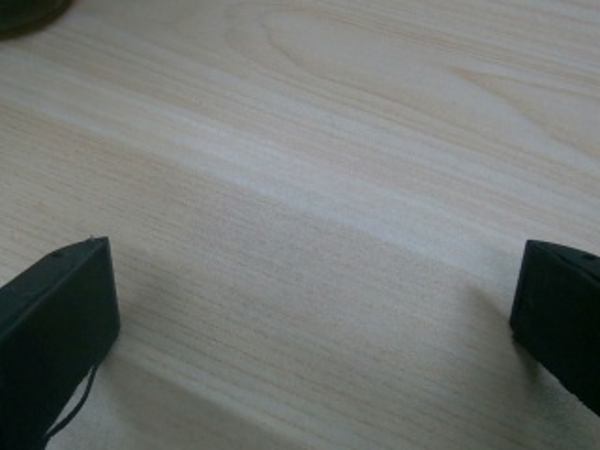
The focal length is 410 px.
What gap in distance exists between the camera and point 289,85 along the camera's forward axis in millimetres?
134

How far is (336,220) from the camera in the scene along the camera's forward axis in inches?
4.41

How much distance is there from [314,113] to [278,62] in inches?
0.99

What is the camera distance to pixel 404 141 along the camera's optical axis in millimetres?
125

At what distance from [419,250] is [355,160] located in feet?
0.106

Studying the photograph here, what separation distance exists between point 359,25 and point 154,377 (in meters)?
0.134

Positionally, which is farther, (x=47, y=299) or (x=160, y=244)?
(x=160, y=244)

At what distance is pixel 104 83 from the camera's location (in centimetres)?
13.1

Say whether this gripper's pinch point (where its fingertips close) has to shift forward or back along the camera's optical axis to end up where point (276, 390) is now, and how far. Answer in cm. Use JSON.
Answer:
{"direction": "back", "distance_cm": 2.1}

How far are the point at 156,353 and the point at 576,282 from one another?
0.282 ft

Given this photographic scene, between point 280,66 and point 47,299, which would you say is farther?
point 280,66

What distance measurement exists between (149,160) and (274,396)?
0.245 feet

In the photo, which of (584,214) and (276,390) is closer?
(276,390)

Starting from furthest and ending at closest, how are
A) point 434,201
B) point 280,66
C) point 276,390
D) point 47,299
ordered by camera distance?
point 280,66
point 434,201
point 276,390
point 47,299

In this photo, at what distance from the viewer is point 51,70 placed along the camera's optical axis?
0.132 metres

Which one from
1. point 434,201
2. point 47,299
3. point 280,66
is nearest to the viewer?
point 47,299

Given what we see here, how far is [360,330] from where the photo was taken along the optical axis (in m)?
0.099

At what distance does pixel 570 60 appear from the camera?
145 millimetres

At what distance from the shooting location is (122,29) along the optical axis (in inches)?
5.63

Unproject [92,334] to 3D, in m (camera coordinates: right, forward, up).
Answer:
(-0.038, 0.072, -0.020)

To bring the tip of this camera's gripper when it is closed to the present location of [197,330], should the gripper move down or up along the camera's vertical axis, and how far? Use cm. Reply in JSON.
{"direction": "down", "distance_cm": 1.9}

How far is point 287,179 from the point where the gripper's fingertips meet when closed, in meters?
0.021

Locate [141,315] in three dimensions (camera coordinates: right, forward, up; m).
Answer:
(-0.039, 0.098, -0.022)

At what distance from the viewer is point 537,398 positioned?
3.71 inches

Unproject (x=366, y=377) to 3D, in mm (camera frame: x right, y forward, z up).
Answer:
(15, 94, -35)

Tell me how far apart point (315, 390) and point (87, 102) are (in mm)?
111

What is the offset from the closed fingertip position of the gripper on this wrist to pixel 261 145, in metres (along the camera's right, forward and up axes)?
(-0.014, 0.010, 0.030)
